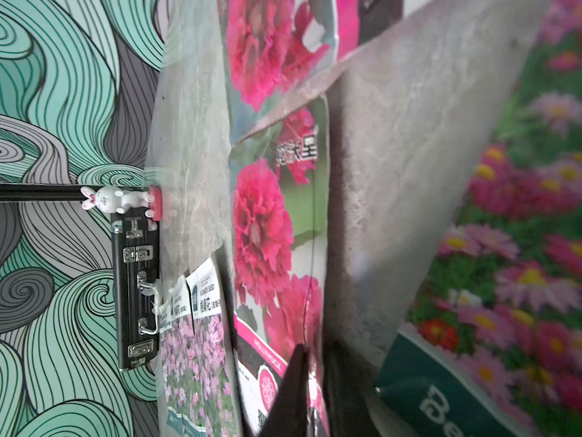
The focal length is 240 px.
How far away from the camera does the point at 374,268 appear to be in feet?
0.254

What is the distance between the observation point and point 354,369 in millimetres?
85

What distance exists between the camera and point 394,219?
0.232 ft

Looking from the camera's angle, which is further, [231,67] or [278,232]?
[231,67]

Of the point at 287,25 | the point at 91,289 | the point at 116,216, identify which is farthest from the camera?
the point at 91,289

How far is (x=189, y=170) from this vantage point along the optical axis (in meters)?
0.265

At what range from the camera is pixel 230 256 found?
0.177 metres

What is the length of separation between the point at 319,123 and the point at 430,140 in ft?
0.122

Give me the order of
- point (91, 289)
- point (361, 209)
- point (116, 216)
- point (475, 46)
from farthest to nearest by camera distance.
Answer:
point (91, 289) > point (116, 216) > point (361, 209) > point (475, 46)

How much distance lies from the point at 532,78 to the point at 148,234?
51.0 cm

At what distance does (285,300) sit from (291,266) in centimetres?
1.5

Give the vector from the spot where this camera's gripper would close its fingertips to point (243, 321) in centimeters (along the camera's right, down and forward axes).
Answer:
(-3.5, 0.5, 4.8)

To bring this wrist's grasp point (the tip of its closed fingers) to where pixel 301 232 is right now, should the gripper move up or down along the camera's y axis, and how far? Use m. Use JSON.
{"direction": "up", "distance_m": 0.045}

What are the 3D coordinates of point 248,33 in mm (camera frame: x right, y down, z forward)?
(-23, -95, 137)

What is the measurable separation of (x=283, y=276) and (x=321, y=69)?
79mm

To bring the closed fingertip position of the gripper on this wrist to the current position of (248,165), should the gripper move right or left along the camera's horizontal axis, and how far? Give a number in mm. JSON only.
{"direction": "left", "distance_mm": 29}

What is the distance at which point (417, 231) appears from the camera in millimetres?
65

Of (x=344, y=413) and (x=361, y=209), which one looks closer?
(x=344, y=413)

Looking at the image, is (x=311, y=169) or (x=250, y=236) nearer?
(x=311, y=169)

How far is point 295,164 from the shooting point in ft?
0.314

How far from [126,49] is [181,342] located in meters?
0.411

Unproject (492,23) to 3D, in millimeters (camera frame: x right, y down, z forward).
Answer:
(44, -39, 49)

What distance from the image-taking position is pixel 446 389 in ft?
0.191

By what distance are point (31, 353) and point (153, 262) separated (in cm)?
39.4

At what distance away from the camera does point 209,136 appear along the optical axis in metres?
0.206

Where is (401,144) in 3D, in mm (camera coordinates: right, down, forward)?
(32, -20, 68)

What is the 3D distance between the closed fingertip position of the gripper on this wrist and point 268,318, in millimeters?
31
